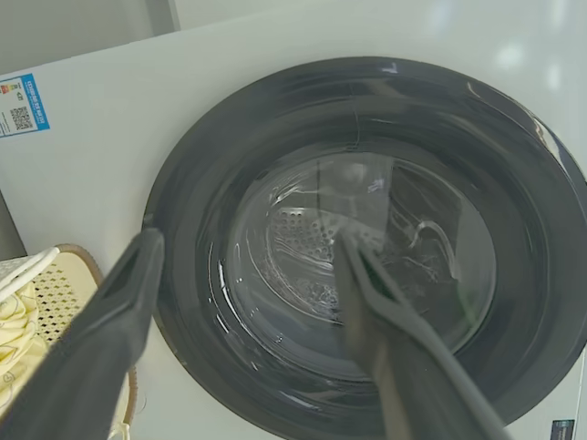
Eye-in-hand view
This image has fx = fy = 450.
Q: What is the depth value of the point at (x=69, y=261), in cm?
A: 52.1 cm
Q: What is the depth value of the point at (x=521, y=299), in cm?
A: 46.9 cm
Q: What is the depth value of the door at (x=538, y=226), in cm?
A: 43.7 cm
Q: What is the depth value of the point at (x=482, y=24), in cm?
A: 39.0 cm
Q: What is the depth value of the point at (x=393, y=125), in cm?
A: 41.4 cm
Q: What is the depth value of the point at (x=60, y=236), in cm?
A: 51.9 cm
